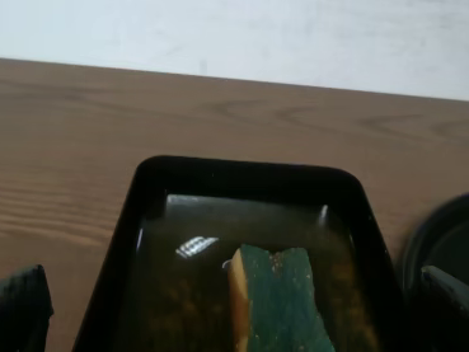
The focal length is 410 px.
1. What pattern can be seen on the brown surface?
It has a wood grain pattern of darker streaks and curves.
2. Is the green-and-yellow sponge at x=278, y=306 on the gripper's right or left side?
Right
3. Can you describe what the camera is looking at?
A black tray with rounded corners sits on a brown wooden surface, with a dark green and yellowish-orange block inside it. Part of a dark round item shows at the right, and there is a pale white area at the top. Dark gripper tips are visible at the lower left and right edges.
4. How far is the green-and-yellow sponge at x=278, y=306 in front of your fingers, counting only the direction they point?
About 10.8 cm
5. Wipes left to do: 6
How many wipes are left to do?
6 wipes
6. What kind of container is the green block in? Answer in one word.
Tray
